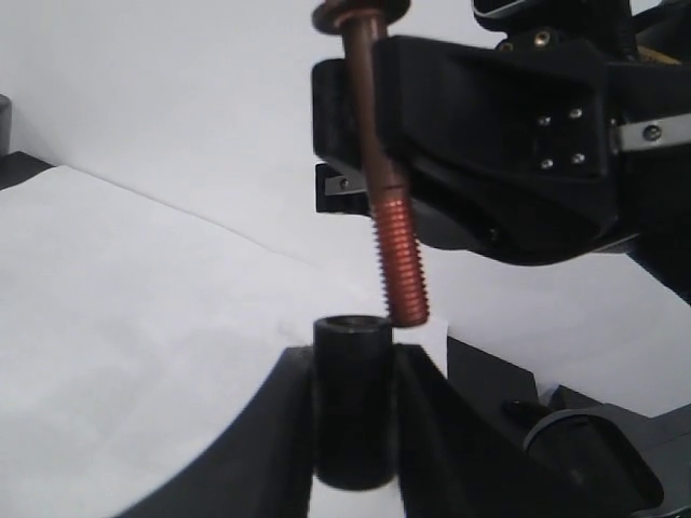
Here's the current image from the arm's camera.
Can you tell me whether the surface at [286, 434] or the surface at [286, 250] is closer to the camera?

the surface at [286, 434]

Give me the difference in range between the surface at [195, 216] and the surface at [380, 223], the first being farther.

587 millimeters

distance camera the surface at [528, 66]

137 millimeters

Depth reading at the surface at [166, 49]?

616 millimeters

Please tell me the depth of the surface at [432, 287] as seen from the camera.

675 millimeters

